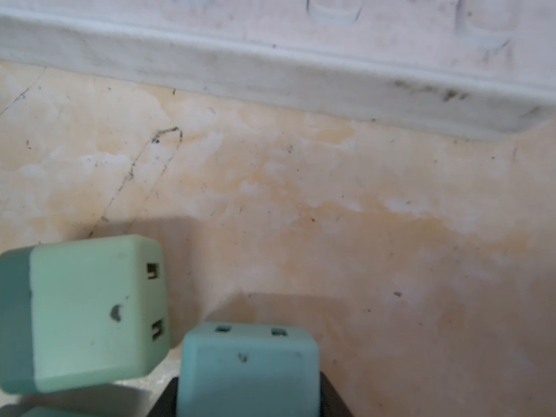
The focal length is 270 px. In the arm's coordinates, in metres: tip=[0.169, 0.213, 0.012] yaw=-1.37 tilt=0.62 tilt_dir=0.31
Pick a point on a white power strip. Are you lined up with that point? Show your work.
White power strip: at (229, 55)
Where the gripper would land if lowered straight down: (240, 393)
Offset right in the picture ~ -0.001 m
Offset up in the picture ~ 0.100 m
Picture right, in the arm's axes = (cos(yaw), sin(yaw)) = (cos(-1.37), sin(-1.37)) = (0.199, -0.980)
Picture up, in the arm's axes = (-sin(yaw), cos(yaw)) = (0.980, 0.199)
Move = offset right * picture right + offset up * picture up = -0.001 * (0.199, -0.980) + 0.100 * (0.980, 0.199) = (0.098, 0.021) m
Goal = tip + move = (0.169, 0.213) + (0.098, 0.021) = (0.267, 0.234) m
Length of the move = sqrt(0.098**2 + 0.021**2) = 0.100 m
Lined up (within 0.02 m)? 0.100 >= 0.02, so no
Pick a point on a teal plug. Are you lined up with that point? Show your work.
Teal plug: at (247, 401)
Where the gripper would land if lowered straight down: (240, 393)
Offset right in the picture ~ 0.003 m
Offset up in the picture ~ 0.006 m, after correcting for the viewing angle (in raw pixels, the point is below the landing spot)
Picture right, in the arm's axes = (cos(yaw), sin(yaw)) = (cos(-1.37), sin(-1.37)) = (0.199, -0.980)
Picture up, in the arm's axes = (-sin(yaw), cos(yaw)) = (0.980, 0.199)
Move = offset right * picture right + offset up * picture up = 0.003 * (0.199, -0.980) + 0.006 * (0.980, 0.199) = (0.006, -0.002) m
Goal = tip + move = (0.169, 0.213) + (0.006, -0.002) = (0.175, 0.211) m
Length of the move = sqrt(0.006**2 + (-0.002)**2) = 0.006 m
Lined up (within 0.02 m)? 0.006 < 0.02, so yes
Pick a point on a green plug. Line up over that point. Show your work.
Green plug: at (80, 312)
Where the gripper would land if lowered straight down: (240, 393)
Offset right in the picture ~ -0.044 m
Offset up in the picture ~ 0.028 m
Picture right, in the arm's axes = (cos(yaw), sin(yaw)) = (cos(-1.37), sin(-1.37)) = (0.199, -0.980)
Picture up, in the arm's axes = (-sin(yaw), cos(yaw)) = (0.980, 0.199)
Move = offset right * picture right + offset up * picture up = -0.044 * (0.199, -0.980) + 0.028 * (0.980, 0.199) = (0.019, 0.049) m
Goal = tip + move = (0.169, 0.213) + (0.019, 0.049) = (0.188, 0.262) m
Length of the move = sqrt(0.019**2 + 0.049**2) = 0.053 m
Already lined up (within 0.02 m)? 0.053 >= 0.02, so no
